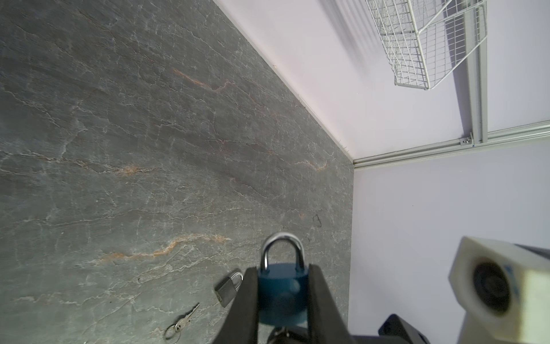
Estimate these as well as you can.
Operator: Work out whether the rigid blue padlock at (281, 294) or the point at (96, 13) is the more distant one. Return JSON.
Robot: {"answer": "point at (96, 13)"}
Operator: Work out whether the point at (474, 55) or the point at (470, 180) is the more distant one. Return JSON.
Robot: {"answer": "point at (470, 180)"}
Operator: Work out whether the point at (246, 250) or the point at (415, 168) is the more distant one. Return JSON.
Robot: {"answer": "point at (415, 168)"}
